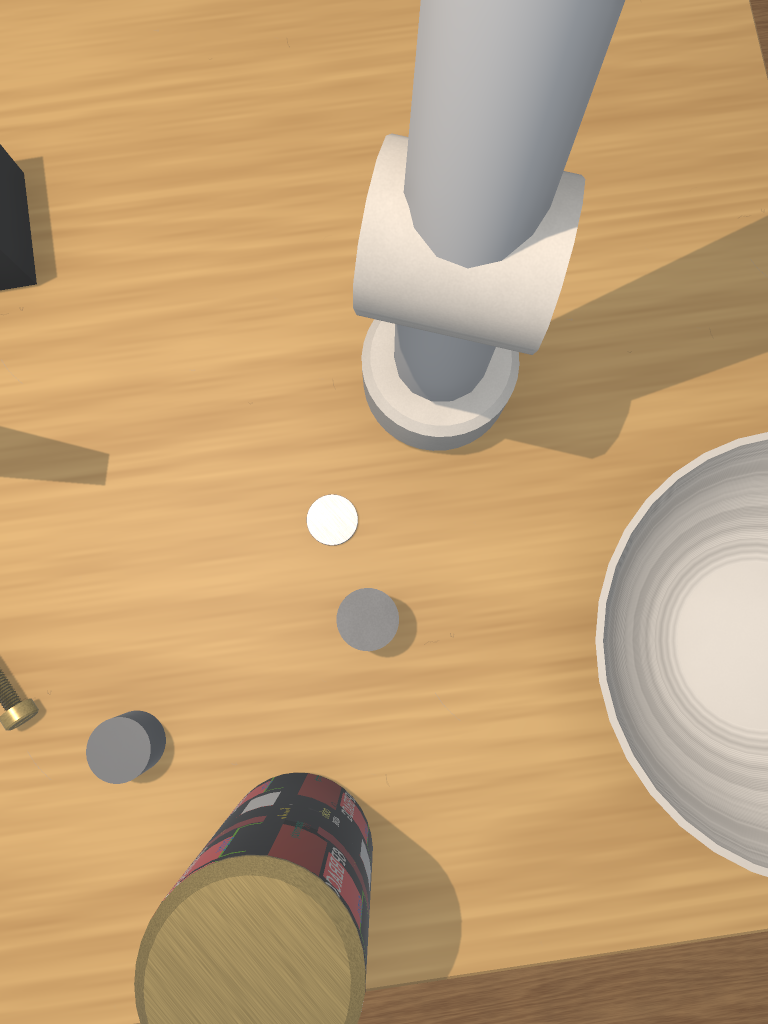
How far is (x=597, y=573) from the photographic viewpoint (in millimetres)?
341

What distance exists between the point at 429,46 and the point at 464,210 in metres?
0.039

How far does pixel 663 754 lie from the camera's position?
11.99 inches

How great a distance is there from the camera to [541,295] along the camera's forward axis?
0.667 ft

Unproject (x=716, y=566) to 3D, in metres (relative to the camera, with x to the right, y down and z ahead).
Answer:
(0.154, 0.025, 0.337)

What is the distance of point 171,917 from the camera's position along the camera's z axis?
206 mm

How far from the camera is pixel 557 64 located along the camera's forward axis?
0.469 feet

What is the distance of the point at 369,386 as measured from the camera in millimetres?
321

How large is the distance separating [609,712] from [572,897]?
0.331ft

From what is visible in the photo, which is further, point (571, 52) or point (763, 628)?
point (763, 628)

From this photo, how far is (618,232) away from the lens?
1.197ft

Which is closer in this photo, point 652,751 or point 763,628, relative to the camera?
point 652,751

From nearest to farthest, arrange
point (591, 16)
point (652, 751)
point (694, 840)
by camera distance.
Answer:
point (591, 16)
point (652, 751)
point (694, 840)

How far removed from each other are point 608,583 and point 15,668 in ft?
0.876

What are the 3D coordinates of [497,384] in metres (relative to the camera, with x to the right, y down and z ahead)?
(0.050, -0.056, 0.318)

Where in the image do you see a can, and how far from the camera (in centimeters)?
(266, 915), 20.6 centimeters

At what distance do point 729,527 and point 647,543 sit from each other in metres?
0.049

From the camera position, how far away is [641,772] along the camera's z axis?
0.278 meters
